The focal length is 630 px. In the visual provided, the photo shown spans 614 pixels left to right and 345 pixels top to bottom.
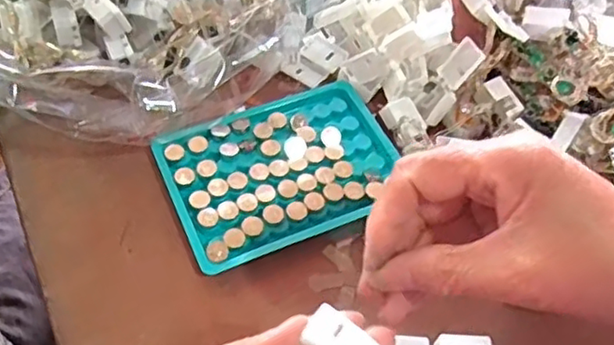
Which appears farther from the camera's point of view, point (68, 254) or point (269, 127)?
point (269, 127)

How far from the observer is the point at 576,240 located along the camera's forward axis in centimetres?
22.7

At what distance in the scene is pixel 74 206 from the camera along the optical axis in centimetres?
35.1

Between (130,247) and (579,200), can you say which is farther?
(130,247)

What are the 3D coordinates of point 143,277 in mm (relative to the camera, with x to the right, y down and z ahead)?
(-86, 55, 326)

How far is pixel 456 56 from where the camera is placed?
37.8 centimetres

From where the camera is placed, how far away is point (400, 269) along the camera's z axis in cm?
25.2

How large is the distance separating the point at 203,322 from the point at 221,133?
0.116 meters

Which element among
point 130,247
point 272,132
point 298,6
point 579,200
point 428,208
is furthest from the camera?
point 298,6

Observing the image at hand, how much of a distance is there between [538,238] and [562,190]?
0.019 meters

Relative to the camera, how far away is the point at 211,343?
30.5 cm

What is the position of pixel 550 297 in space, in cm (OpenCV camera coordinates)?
(8.5, 4.4, 22.7)

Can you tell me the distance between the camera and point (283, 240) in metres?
0.344

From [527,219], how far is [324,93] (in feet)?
0.634

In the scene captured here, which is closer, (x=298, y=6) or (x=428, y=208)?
(x=428, y=208)

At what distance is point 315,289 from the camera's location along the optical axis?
32.8cm

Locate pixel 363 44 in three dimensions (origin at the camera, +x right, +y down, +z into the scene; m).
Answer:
(0.036, -0.082, 0.404)

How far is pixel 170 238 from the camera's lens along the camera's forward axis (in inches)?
13.34

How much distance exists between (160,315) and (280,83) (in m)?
0.173

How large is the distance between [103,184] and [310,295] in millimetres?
137

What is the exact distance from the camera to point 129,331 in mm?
309

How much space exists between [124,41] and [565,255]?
26.4 cm

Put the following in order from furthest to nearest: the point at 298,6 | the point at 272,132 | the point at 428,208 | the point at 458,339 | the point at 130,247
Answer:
the point at 298,6, the point at 272,132, the point at 130,247, the point at 458,339, the point at 428,208
